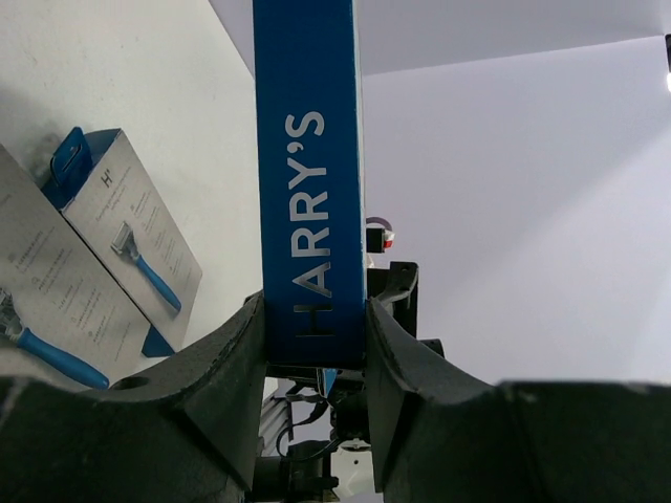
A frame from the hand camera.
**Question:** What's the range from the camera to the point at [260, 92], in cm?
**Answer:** 13 centimetres.

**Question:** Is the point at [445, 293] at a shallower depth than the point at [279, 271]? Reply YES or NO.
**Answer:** NO.

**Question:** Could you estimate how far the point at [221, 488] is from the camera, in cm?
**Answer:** 8 centimetres.

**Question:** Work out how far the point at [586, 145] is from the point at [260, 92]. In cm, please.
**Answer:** 99 centimetres.

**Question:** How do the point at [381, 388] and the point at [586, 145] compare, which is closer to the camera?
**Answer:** The point at [381, 388].

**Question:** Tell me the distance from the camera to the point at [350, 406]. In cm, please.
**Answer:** 39 centimetres.

